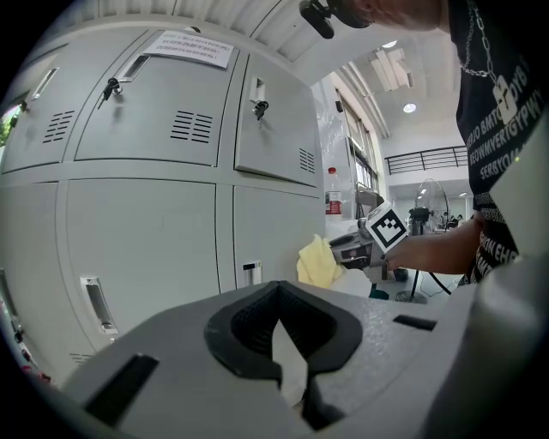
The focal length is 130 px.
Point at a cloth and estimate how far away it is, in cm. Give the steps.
Pixel: (317, 267)
Endpoints: (301, 249), (333, 279)
Size in pixels = √((333 - 301)² + (279 - 249)²) = 44 px
Physical size ≈ 9.3 cm
Distance from the camera = focal length · physical size / size in pixels = 130 · 9.3 / 44 = 27.5 cm
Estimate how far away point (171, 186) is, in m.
0.165
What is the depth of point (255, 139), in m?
0.241
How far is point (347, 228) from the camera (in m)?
0.384
